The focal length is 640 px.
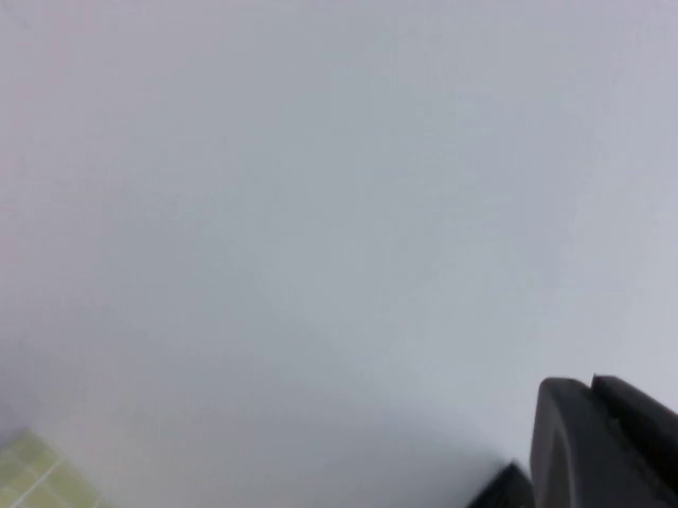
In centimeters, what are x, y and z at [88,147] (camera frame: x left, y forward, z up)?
(20.3, 52.4, 9.1)

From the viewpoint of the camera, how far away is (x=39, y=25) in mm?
504

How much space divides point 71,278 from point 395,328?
0.911ft

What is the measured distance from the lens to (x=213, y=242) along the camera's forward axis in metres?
0.542

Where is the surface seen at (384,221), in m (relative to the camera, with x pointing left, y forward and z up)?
(-0.037, 0.542, 0.033)

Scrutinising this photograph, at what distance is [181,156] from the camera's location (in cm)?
52.8

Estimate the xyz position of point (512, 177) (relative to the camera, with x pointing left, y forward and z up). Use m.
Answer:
(-0.142, 0.535, 0.069)

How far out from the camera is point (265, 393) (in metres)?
0.570

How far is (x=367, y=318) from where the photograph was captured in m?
0.559

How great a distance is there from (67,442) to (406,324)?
316mm

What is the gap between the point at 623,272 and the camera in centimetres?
55.5

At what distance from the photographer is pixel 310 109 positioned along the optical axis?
1.714 feet

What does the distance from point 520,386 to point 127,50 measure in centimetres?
43.4

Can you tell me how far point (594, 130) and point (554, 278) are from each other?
0.415 feet

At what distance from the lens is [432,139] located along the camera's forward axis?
0.528m

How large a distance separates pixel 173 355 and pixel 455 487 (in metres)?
0.279

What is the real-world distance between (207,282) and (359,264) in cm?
13.1

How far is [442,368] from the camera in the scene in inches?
22.54
